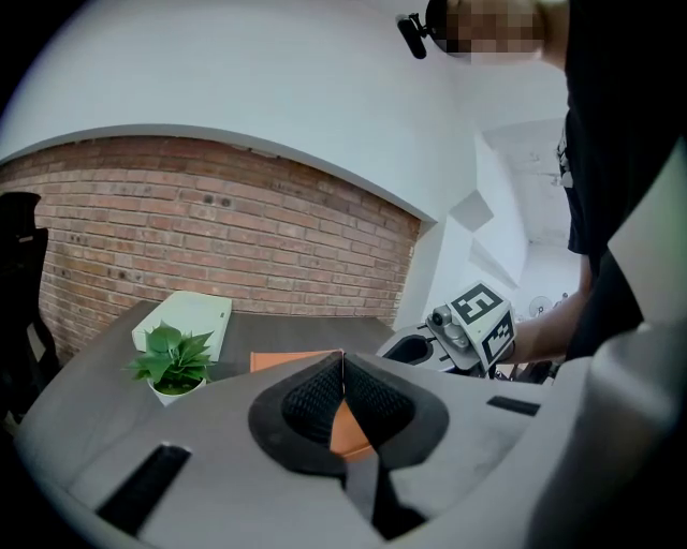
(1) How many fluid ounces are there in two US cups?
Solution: There are 16 US fluid ounces in two US cups.
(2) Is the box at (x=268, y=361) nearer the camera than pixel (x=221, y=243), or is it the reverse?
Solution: The box at (x=268, y=361).
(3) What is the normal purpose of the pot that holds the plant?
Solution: It is normally used to contain the soil and roots of a growing plant.
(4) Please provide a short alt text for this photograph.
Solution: A wide-angle view from a gripper shows a dark table with a potted plant, beside a brick wall and a person in black.
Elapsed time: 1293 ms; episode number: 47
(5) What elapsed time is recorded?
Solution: 1293 ms
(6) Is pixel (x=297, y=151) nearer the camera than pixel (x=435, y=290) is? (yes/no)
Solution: Yes.
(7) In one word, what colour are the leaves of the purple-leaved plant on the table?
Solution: Green
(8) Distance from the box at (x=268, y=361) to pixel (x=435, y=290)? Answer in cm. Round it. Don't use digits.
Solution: Ninety-seven centimetres.
